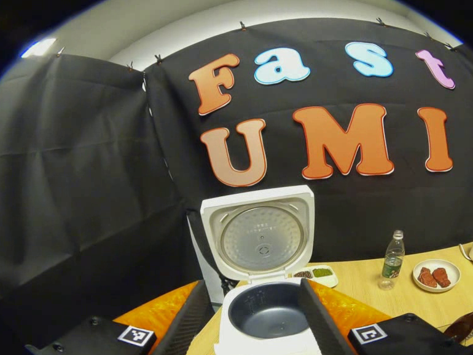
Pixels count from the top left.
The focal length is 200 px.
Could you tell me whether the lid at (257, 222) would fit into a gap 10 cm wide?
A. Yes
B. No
B

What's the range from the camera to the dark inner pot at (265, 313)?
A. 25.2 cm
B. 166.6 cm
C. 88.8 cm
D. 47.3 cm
D

